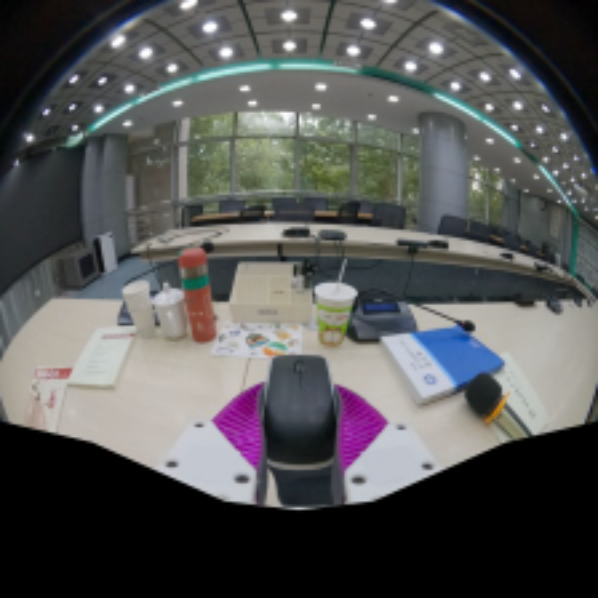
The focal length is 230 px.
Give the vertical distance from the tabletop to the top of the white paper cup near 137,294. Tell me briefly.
Its top is 14.2 cm up.

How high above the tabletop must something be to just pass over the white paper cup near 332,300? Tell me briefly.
Its top is 13.8 cm up.

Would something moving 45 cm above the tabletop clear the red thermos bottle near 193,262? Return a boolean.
true

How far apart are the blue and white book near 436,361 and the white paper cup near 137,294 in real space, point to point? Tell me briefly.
I get 71.6 cm.

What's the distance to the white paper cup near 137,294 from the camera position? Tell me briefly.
Roughly 47.5 cm from the viewpoint.

